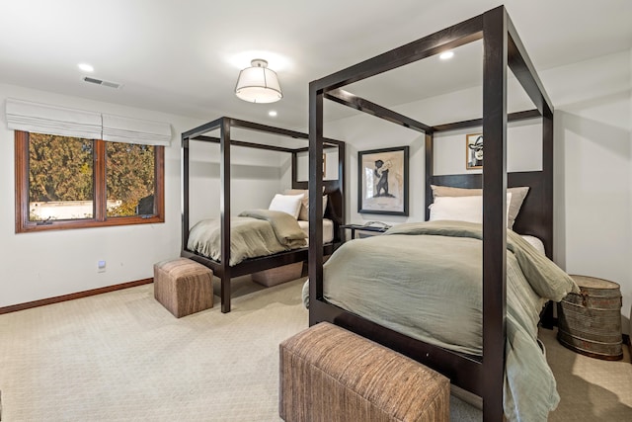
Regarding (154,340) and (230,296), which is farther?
(230,296)

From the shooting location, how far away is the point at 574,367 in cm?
207

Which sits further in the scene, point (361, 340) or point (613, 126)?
point (613, 126)

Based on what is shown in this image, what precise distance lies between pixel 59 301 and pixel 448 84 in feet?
16.2

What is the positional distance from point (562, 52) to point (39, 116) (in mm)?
5059

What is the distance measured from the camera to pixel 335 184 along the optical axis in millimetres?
4566

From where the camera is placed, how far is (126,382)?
6.30 feet

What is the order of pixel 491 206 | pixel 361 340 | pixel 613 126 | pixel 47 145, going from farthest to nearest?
pixel 47 145 → pixel 613 126 → pixel 361 340 → pixel 491 206

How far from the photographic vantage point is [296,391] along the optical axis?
1506 millimetres

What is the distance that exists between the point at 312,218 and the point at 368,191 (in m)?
2.42

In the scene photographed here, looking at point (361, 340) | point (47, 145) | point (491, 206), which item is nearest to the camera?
point (491, 206)

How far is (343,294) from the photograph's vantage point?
6.13 feet

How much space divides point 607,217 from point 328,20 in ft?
9.10

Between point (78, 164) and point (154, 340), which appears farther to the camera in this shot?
point (78, 164)

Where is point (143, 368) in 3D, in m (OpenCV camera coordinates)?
(-1.21, 1.10, 2.08)

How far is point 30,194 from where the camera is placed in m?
3.27

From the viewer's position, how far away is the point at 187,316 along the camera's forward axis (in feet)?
9.66

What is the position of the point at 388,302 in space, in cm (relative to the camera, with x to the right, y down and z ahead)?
(40, 51, 165)

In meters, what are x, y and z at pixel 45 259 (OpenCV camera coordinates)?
(-3.01, 0.54, 3.32)

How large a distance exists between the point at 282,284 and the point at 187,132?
7.56 feet

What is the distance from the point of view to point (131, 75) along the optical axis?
9.34 feet

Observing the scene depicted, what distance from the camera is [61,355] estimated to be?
2248 mm

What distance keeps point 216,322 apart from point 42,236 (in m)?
2.28
